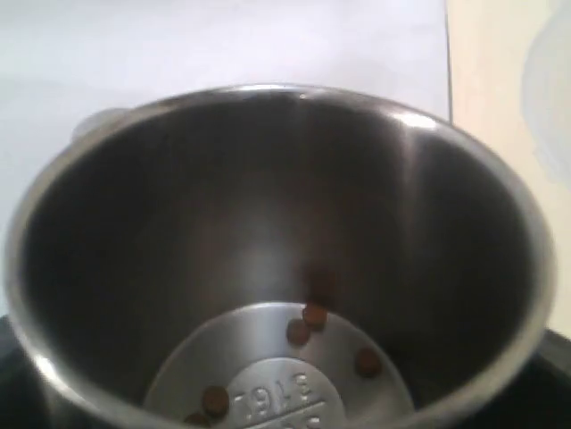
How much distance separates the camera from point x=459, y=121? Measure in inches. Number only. 17.7
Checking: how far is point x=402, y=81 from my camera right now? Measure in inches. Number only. 16.5
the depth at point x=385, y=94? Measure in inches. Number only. 16.2
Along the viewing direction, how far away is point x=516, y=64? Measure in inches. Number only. 15.0
